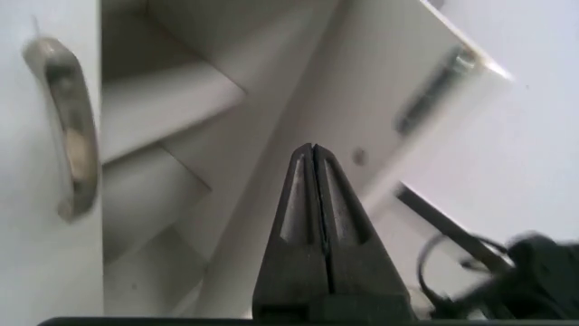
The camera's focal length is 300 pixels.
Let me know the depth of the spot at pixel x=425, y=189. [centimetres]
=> Looks like 78.9 cm.
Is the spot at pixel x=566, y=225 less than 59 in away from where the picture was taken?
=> Yep.
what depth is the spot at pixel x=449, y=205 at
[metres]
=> It's about 0.795 m away.
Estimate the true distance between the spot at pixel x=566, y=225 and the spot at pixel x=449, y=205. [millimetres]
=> 293 mm or so.
